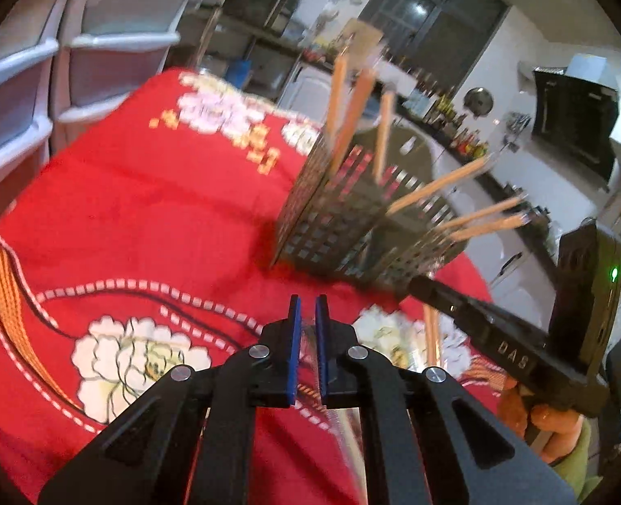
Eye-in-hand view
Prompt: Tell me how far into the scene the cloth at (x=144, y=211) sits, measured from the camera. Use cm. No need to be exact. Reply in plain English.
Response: 19 centimetres from the camera.

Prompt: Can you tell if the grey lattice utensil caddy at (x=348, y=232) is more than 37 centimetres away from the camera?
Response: No

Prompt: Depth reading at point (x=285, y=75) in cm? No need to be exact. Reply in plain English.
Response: Estimated at 143 centimetres.

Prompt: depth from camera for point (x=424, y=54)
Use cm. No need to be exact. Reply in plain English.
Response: 160 centimetres from the camera.

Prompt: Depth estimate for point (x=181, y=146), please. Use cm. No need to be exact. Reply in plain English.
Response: Its depth is about 28 centimetres.

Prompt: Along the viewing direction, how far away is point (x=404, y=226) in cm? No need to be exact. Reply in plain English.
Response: About 21 centimetres from the camera.

